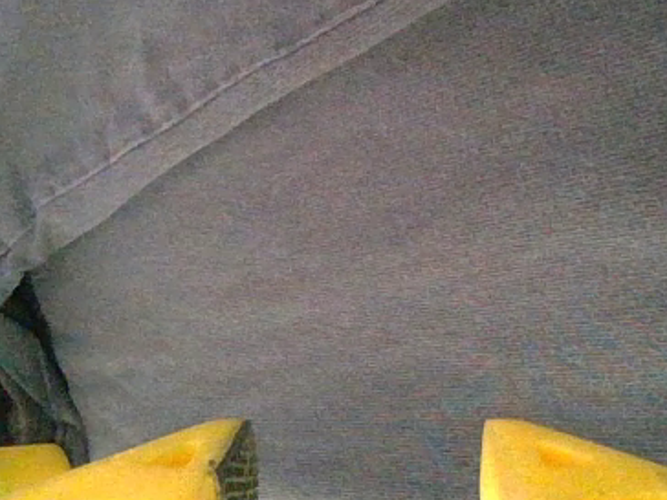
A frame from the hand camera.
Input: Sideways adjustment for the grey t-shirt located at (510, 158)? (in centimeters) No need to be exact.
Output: 3 cm to the right.
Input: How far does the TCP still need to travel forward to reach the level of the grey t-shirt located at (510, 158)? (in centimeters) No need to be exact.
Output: Approx. 7 cm.
